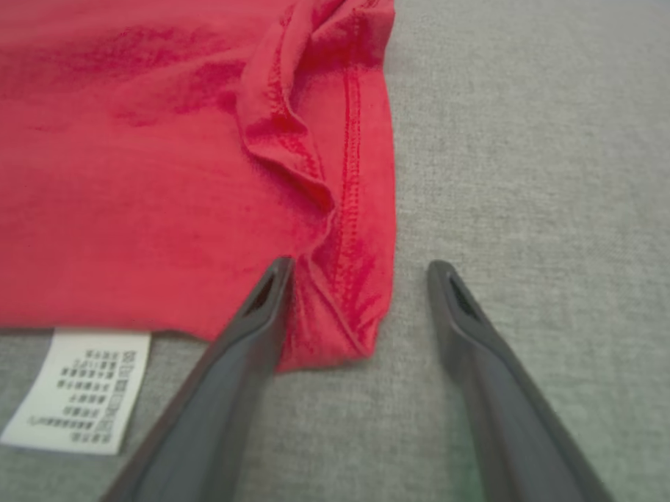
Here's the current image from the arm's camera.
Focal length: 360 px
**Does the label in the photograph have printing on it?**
Yes, it does.

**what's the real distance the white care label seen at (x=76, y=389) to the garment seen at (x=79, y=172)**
About 73 mm.

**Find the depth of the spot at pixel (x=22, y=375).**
About 89 mm.

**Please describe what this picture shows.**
The picture shows a red fabric garment with a white printed label lying on a grey surface, with two dark gripper fingers in the foreground.

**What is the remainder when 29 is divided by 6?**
The remainder is 5.

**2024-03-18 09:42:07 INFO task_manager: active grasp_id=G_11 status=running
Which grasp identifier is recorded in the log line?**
The identifier is G_11.

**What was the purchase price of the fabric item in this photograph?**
The purchase price cannot be determined from the photograph.

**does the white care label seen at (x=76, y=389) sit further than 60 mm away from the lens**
Yes.

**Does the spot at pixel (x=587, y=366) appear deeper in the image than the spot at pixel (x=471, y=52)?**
No.

